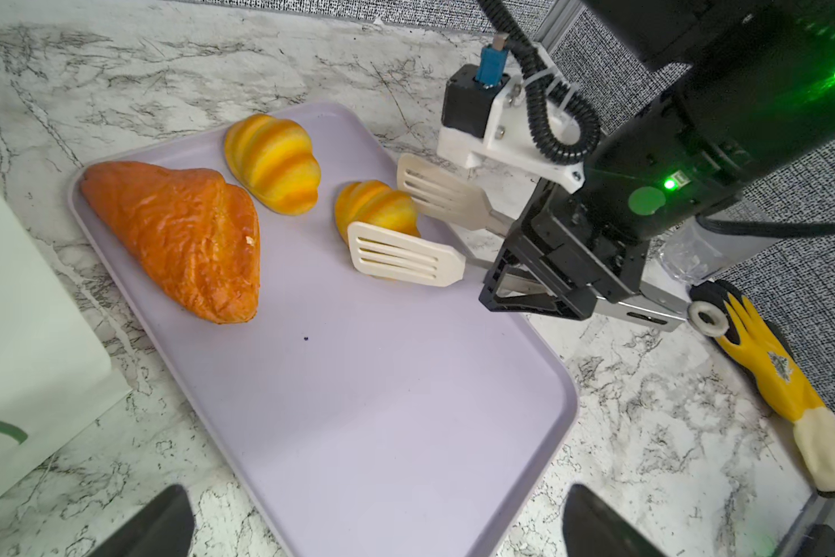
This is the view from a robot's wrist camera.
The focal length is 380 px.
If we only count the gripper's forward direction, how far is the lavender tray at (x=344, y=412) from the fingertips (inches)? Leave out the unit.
6
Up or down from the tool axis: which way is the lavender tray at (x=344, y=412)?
down
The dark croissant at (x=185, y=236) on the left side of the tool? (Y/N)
Y
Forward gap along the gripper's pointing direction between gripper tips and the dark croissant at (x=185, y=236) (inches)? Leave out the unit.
7
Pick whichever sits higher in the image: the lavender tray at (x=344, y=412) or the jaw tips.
the lavender tray at (x=344, y=412)
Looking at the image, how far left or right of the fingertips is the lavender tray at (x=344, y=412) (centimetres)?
left 2
